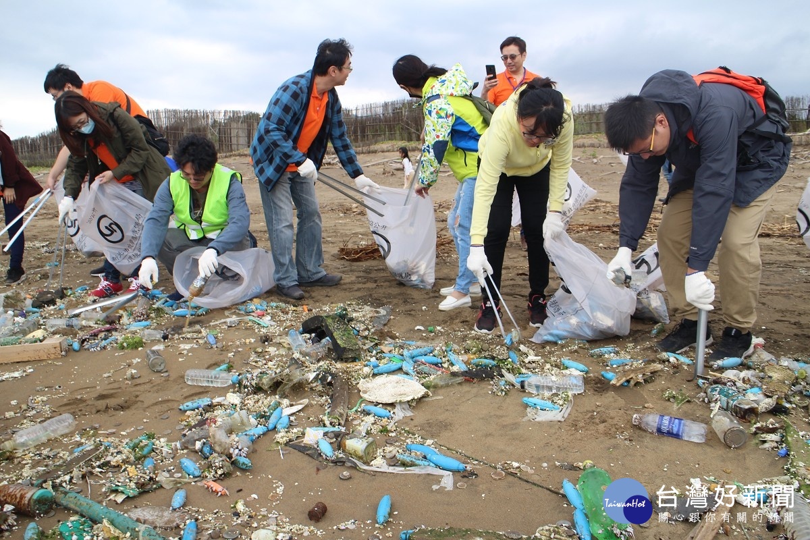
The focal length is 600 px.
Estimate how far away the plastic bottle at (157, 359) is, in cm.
339.8
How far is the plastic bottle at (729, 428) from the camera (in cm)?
242.0
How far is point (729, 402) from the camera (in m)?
2.637
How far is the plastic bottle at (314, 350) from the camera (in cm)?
345.5
